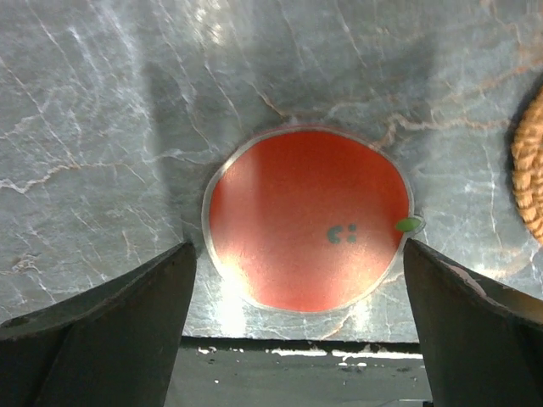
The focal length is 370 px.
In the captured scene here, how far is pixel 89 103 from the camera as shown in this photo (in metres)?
0.125

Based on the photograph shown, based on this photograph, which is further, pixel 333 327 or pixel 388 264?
pixel 333 327

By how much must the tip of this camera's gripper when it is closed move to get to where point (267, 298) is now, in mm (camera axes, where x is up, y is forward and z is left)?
(-23, 14, 12)

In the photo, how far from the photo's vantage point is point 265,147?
0.419 feet

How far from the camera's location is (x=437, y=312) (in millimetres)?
106

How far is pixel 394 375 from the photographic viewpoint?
188 millimetres

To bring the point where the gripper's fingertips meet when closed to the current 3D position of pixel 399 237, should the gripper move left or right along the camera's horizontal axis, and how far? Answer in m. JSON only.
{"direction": "right", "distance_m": 0.041}

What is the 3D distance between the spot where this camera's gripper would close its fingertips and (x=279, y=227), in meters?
0.013

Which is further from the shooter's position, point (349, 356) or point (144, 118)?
point (349, 356)

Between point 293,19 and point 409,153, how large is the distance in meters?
0.058

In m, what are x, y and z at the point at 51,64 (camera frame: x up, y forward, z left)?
(0.044, 0.119, 0.068)

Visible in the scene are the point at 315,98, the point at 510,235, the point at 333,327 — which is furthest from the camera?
the point at 333,327

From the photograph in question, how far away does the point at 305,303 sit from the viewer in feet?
0.535

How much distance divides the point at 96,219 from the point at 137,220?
0.052 ft

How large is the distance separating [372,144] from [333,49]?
0.112ft

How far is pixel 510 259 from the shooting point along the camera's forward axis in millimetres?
146

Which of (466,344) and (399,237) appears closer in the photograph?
(466,344)

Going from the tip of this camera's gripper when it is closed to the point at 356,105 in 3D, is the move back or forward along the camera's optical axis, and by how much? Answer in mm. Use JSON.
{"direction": "back", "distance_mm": 30}

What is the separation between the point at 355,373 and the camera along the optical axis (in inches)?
7.44

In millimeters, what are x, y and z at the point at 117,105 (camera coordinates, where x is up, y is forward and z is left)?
(32, 125, 50)

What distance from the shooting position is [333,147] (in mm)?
126

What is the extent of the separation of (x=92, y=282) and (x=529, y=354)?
16.3cm

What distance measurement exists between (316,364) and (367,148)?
11.8cm

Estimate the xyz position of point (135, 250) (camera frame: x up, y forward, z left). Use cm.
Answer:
(-1.9, 15.6, 5.6)

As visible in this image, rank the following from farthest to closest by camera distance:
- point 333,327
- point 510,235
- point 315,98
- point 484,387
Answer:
point 333,327 → point 510,235 → point 315,98 → point 484,387

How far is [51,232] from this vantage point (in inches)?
6.06
